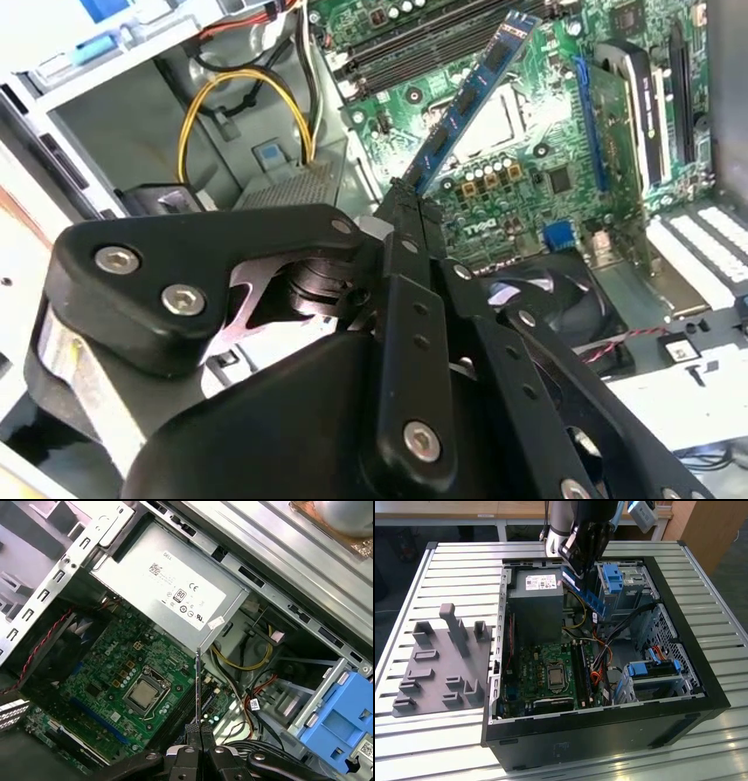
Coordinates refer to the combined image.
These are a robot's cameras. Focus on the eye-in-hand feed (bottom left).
- Give the 3D distance separating point x=164, y=653 and point x=278, y=664. Report lengths in cm. Tell me briefly.
- About 18.0 centimeters, straight-line.
- What's the z-distance of point x=329, y=745 from the camera? Report lengths in cm. Tell me briefly.
- Close to 20.3 centimeters.
- Which one is farther, camera-wise: point x=222, y=557 or point x=278, y=664? Tell me briefly.
- I'd go with point x=278, y=664.
- Of point x=106, y=514 and point x=164, y=653, which has the smaller depth? Tell me briefly.
- Point x=106, y=514, I think.
- How far are point x=222, y=557 and point x=60, y=568 from each other? Report lengths in cm. Tell me briefly.
- They're about 14.7 centimeters apart.
